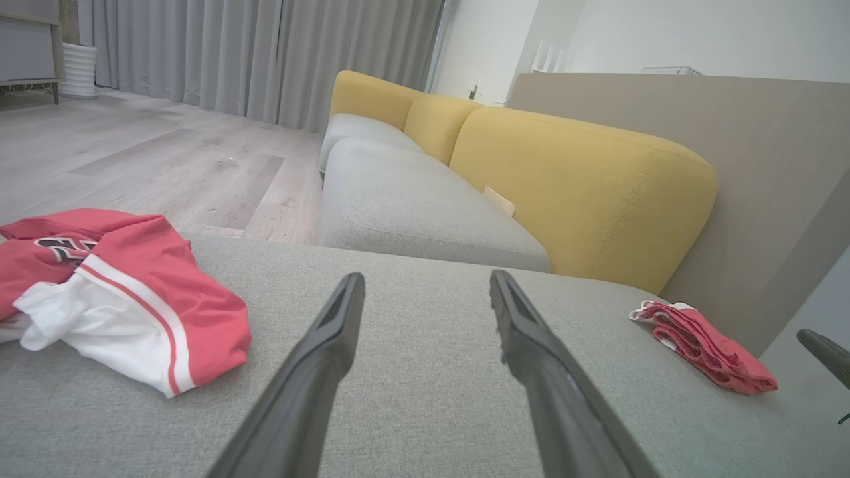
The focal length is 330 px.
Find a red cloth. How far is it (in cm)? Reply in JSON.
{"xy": [715, 354], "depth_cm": 39.1}
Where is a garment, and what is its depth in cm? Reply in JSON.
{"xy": [104, 283], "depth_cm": 22.8}
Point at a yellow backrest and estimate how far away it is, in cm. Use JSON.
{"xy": [609, 188], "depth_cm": 77.1}
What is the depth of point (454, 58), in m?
2.818
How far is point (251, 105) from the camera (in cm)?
325.2
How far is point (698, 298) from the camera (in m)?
0.828
